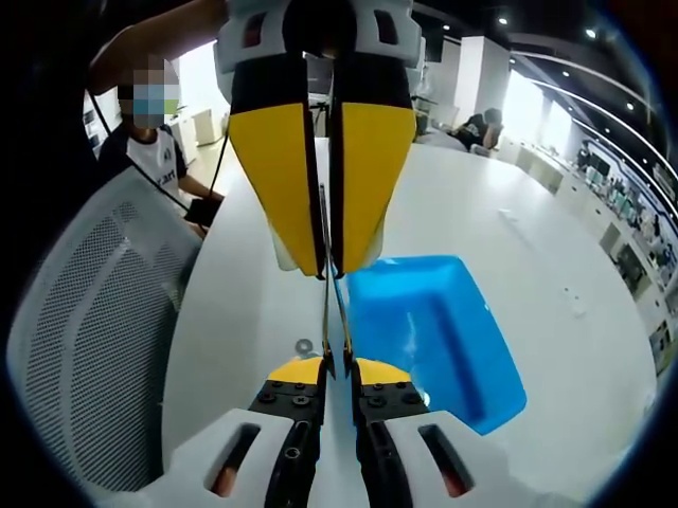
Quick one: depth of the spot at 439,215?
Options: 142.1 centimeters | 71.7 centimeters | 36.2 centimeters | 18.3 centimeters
36.2 centimeters
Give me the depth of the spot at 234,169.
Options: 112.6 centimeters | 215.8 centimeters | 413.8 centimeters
215.8 centimeters
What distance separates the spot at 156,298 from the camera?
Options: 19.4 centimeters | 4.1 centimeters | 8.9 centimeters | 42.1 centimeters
19.4 centimeters
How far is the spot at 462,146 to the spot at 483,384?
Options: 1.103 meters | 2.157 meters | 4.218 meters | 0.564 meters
2.157 meters
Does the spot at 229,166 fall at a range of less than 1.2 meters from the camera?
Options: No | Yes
No
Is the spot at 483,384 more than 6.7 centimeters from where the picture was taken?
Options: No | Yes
Yes
